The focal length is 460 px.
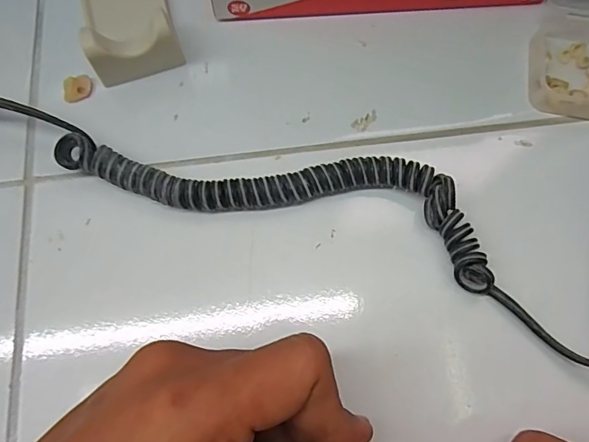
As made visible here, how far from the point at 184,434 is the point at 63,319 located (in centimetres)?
12.3

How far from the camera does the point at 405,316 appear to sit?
0.221 metres

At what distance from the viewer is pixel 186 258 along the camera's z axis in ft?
0.789

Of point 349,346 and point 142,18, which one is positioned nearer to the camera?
point 349,346

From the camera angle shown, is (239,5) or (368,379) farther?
(239,5)

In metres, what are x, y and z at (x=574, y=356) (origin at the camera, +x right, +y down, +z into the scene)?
(0.128, 0.061, 0.210)

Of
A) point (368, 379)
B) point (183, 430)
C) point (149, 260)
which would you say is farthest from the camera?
point (149, 260)

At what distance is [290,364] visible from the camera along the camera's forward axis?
152mm

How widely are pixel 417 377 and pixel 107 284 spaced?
15.8cm

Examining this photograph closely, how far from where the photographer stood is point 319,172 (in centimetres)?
22.8

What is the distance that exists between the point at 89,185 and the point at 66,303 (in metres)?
0.060

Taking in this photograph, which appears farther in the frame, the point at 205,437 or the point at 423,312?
the point at 423,312

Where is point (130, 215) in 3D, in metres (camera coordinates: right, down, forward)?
(-0.085, -0.003, 0.239)

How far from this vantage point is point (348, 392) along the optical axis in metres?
0.209

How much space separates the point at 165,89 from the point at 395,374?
190 mm

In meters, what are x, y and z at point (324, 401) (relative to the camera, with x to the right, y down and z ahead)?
(0.010, 0.061, 0.159)

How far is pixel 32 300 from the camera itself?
22.4cm

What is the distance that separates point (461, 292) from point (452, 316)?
0.012 m

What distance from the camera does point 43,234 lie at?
23.1cm

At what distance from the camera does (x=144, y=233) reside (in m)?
0.240

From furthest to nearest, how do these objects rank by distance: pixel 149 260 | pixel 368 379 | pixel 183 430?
pixel 149 260 > pixel 368 379 > pixel 183 430

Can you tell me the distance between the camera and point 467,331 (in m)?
0.219

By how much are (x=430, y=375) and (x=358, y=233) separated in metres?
0.074
